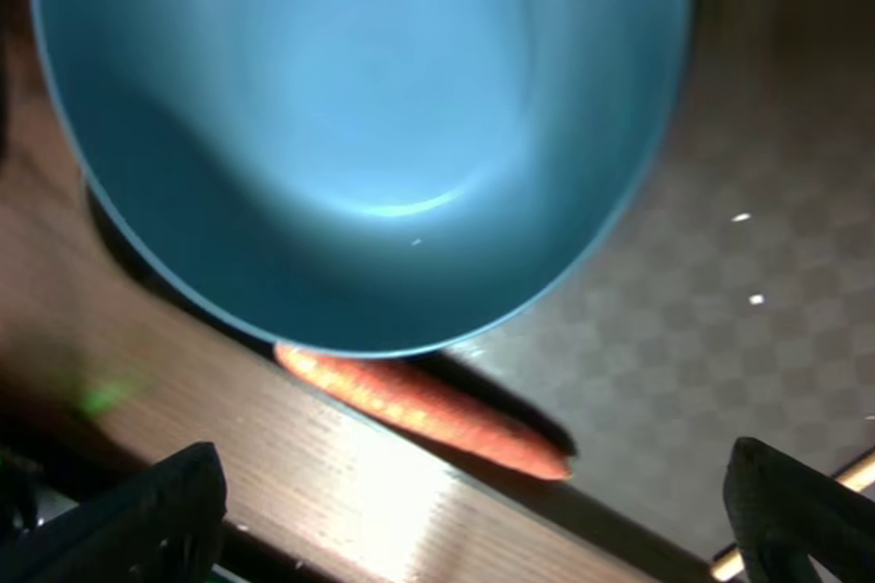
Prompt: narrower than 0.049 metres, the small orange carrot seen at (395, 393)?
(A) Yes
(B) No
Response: (A) Yes

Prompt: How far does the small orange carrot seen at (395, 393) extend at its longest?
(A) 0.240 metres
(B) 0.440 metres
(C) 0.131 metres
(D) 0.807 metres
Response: (C) 0.131 metres

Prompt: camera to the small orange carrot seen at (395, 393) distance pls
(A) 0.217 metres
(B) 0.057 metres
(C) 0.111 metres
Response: (A) 0.217 metres

